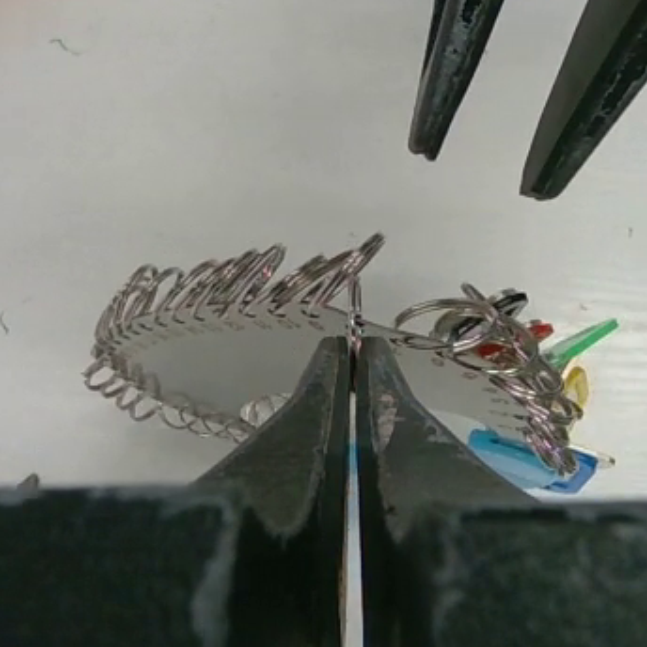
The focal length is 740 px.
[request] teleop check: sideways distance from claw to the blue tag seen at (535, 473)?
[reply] Right: 44 mm.
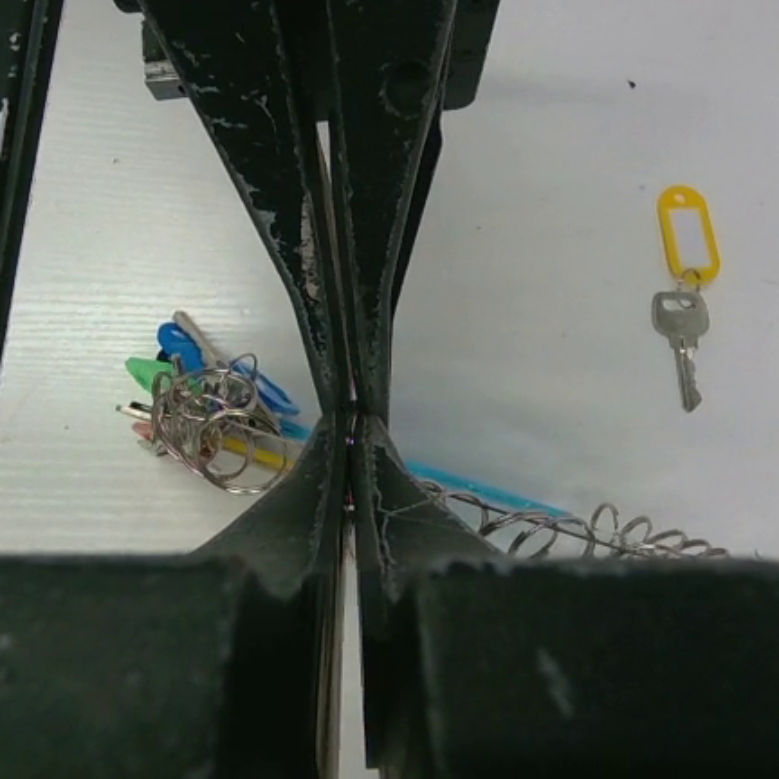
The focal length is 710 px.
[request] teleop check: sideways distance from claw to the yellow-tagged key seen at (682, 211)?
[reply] Right: 149 mm.
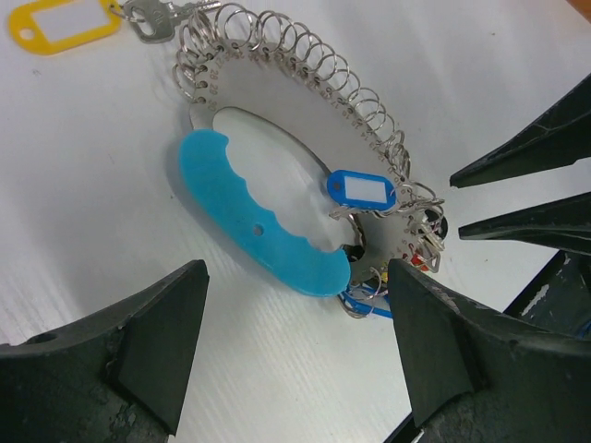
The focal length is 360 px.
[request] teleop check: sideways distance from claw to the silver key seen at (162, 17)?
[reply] Left: 71 mm.
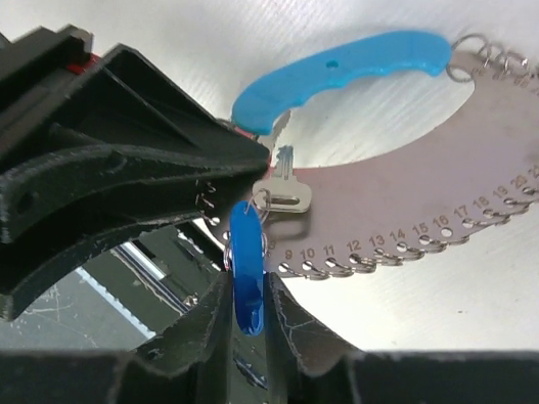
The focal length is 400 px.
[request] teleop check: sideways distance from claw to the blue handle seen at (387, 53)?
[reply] Right: 71 mm.
